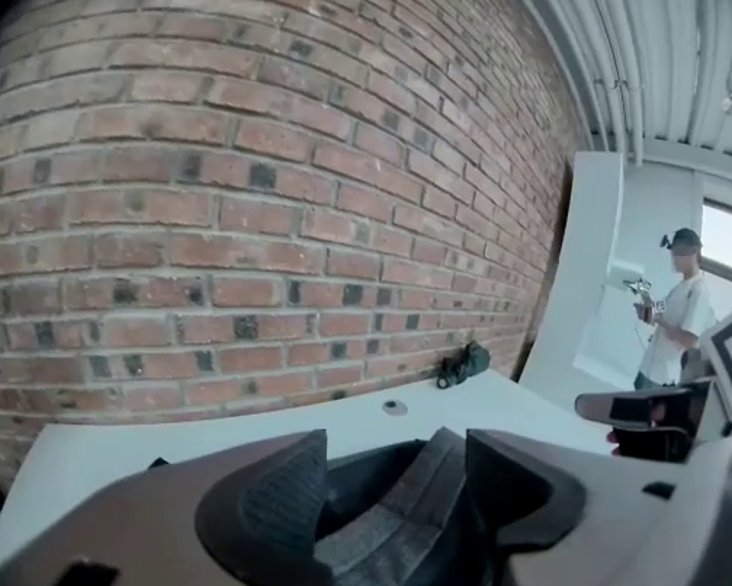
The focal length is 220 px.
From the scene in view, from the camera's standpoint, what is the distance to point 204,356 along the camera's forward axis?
315mm

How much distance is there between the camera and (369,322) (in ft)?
1.539

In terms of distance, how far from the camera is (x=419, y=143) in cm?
42.3

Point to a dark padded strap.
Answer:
(394, 527)

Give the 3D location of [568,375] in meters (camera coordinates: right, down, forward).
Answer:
(1.043, 0.402, 0.799)

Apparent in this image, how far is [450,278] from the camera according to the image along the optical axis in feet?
1.877

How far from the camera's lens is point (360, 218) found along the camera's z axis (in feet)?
1.328

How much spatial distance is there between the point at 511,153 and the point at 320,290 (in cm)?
75.9

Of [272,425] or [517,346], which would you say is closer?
[272,425]

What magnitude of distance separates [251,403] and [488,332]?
2.663 feet

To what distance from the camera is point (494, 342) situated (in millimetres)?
822

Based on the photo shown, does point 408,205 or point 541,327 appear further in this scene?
point 541,327

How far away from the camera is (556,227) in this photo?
0.957 meters

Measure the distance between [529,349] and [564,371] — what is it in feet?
1.126

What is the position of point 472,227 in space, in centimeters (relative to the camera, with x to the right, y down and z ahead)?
(29.5, -19.2, 57.1)

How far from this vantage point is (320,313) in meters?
0.408

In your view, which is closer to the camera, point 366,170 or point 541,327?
point 366,170

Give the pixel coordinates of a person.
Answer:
[680,314]

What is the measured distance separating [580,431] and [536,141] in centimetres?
106.1
